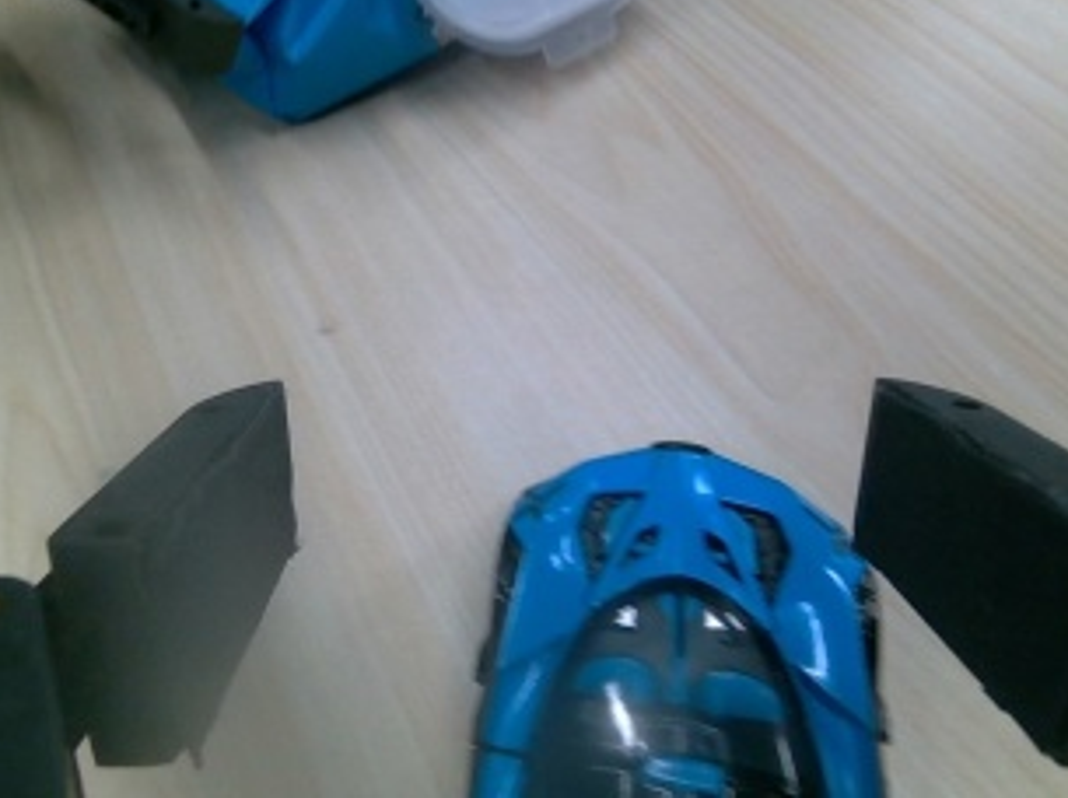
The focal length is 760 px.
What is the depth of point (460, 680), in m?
0.150
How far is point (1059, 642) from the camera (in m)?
0.064
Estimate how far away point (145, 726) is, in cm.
6.3
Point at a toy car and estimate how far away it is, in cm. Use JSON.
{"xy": [681, 659], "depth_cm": 11.9}
